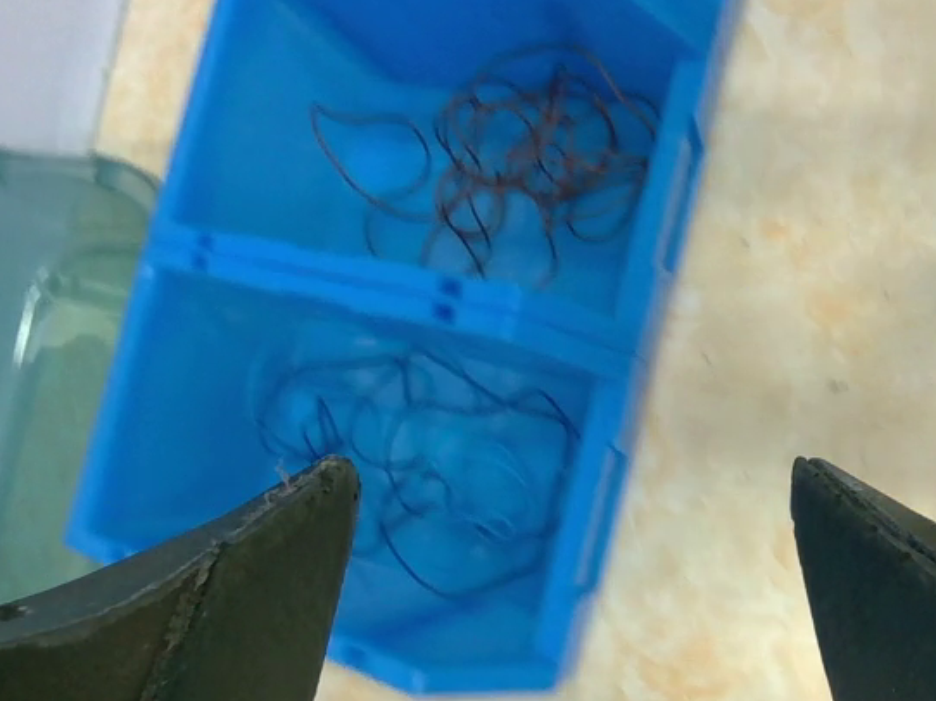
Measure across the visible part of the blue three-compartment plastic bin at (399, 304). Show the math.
True size: about 24.6 cm
Edges: (156, 218), (653, 352)
Size in the image = sqrt((653 - 156)^2 + (352 - 218)^2) = 515 px
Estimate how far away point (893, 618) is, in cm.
10.1
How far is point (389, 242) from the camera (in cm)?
44.2
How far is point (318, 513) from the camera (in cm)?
12.6
